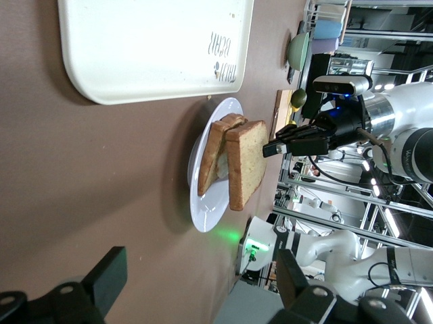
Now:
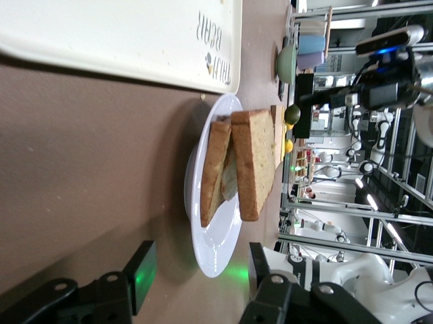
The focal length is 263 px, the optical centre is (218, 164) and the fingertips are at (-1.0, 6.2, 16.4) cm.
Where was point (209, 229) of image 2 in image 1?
[204, 198]
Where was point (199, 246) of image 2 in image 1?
[195, 209]
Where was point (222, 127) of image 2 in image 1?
[219, 128]
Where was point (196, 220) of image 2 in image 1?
[194, 192]
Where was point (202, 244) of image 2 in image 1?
[197, 208]
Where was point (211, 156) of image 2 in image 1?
[209, 147]
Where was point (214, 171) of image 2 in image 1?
[210, 158]
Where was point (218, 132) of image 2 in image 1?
[215, 131]
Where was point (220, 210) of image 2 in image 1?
[214, 185]
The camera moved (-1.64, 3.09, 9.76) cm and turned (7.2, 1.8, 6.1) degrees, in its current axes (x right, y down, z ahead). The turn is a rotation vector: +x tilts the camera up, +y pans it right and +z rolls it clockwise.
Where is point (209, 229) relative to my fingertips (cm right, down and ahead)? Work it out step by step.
Same point in image 1: (204, 198)
Lens distortion: small
With the camera's turn undone = (204, 198) rotated by (-7.2, -1.8, -6.1) degrees = (201, 234)
Disparity in x = 201 - 209 = -8 px, too small to triangulate
Estimated depth ≈ 31.3 cm
Right of the camera = (x - centre x) · depth / focal length = (209 - 218) · 31.3 / 263 = -1.1 cm
Down from the camera = (y - centre y) · depth / focal length = (229 - 164) · 31.3 / 263 = 7.7 cm
Offset = (right, down, depth) - fingertips = (-1.1, 7.7, 31.3) - (-1.0, 6.2, 16.4) = (-0.1, 1.5, 14.9) cm
Is that point where the fingertips would close? no
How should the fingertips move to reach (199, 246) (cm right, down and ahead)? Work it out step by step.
Same point in image 1: (195, 209)
Lens distortion: small
With the camera's turn undone = (195, 209) rotated by (-7.2, -1.8, -6.1) degrees = (193, 247)
Disparity in x = 193 - 199 = -6 px, too small to triangulate
Estimated depth ≈ 25.6 cm
Right of the camera = (x - centre x) · depth / focal length = (199 - 218) · 25.6 / 263 = -1.8 cm
Down from the camera = (y - centre y) · depth / focal length = (246 - 164) · 25.6 / 263 = 8.0 cm
Offset = (right, down, depth) - fingertips = (-1.8, 8.0, 25.6) - (-1.0, 6.2, 16.4) = (-0.8, 1.8, 9.2) cm
Is that point where the fingertips would close? no
